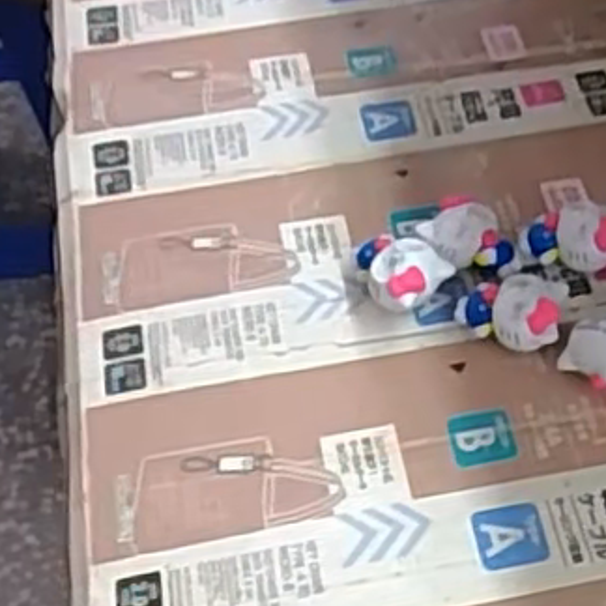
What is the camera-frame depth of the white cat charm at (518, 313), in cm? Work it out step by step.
Edges: (454, 313), (565, 313)
True size across the view ≈ 3.6 cm
Size in pixels = 565 - 454 = 111 px
Focal length ≈ 1160 px
Distance from the camera = focal length * true size / size in pixels = 1160 * 3.6 / 111 = 37.6 cm
